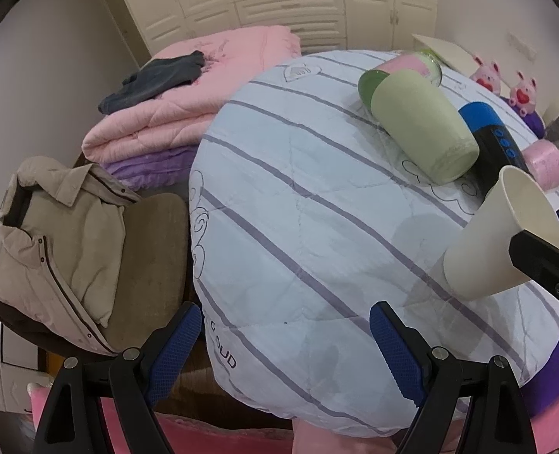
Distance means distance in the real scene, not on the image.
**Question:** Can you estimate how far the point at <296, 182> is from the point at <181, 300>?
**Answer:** 43.0 cm

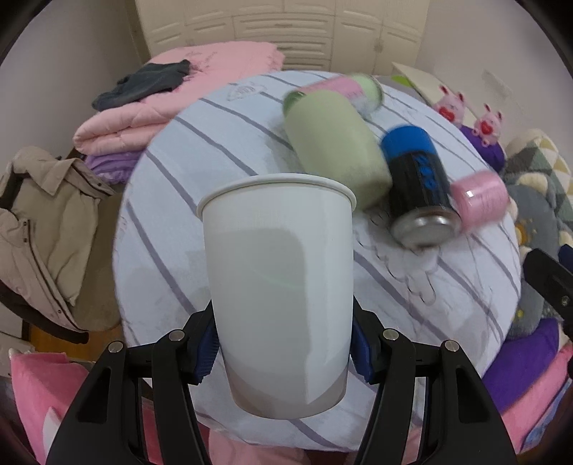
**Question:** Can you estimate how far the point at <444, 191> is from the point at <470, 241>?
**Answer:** 10.3 cm

